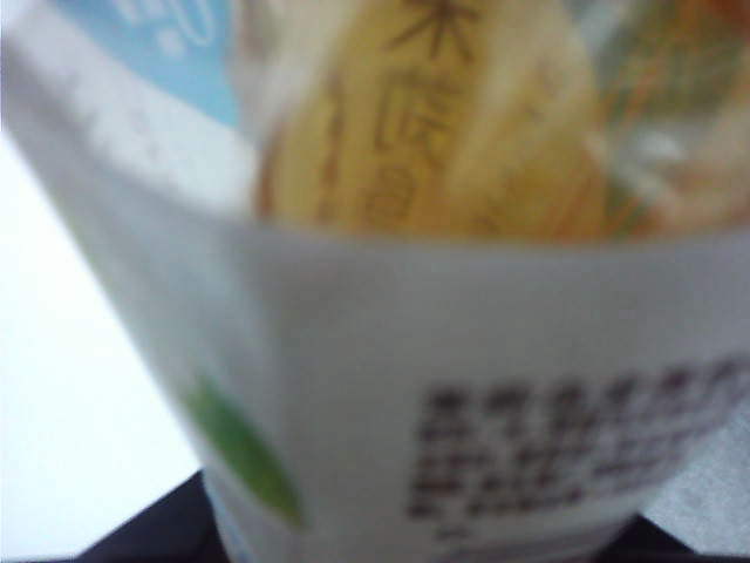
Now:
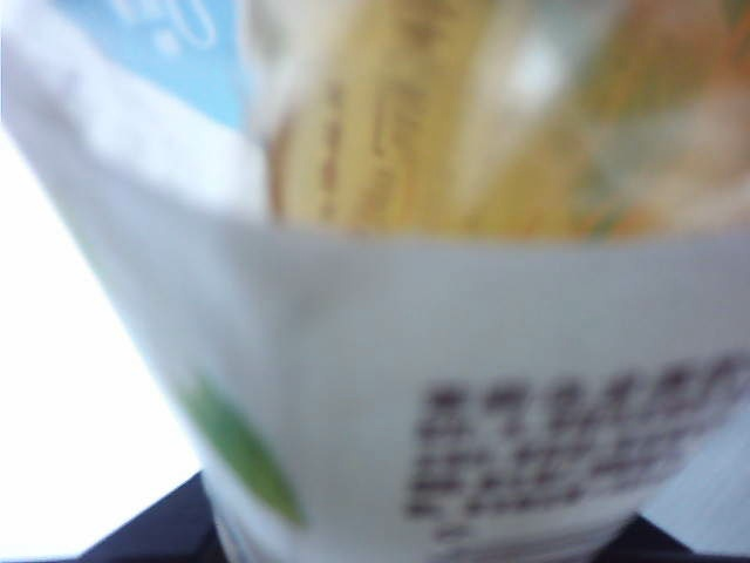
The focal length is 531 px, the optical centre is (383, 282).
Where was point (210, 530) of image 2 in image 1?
on the gripper
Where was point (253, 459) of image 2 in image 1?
on the gripper
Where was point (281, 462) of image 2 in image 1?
on the gripper
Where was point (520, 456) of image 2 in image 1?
on the gripper
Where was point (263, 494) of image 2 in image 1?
on the gripper
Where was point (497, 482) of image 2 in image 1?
on the gripper
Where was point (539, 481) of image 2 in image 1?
on the gripper
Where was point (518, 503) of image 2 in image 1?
on the gripper
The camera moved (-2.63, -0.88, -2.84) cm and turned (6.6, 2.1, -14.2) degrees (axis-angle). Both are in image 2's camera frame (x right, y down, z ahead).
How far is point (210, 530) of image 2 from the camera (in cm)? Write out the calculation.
In image 1: it moves with the camera, so can't triangulate
Depth by eye ≈ 7.3 cm
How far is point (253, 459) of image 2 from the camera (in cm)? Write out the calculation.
In image 1: it moves with the camera, so can't triangulate
Depth by eye ≈ 9.2 cm
